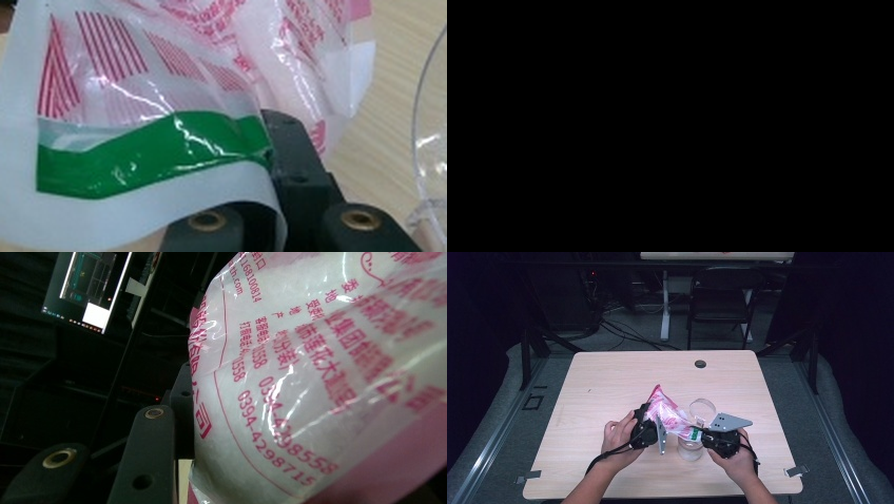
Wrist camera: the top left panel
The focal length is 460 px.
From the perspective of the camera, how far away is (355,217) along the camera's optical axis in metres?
0.07

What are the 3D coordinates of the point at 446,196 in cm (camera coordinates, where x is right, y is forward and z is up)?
(6.7, 13.8, -2.1)

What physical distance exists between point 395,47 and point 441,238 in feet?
0.89

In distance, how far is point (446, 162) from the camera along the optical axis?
14.1 cm

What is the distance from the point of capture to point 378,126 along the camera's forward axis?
308mm

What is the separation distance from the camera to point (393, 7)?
1.358 feet

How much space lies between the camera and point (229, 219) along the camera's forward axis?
0.07 metres

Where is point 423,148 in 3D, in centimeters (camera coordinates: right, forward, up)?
(6.2, 14.2, -0.7)

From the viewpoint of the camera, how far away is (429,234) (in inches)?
5.36

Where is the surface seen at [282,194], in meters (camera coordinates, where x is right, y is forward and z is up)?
(0.010, 0.081, -0.012)

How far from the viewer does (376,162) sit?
0.29 metres

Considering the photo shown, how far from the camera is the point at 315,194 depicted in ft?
0.27

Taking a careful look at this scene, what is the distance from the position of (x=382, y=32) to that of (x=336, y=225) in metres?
0.35

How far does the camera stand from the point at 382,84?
0.34m
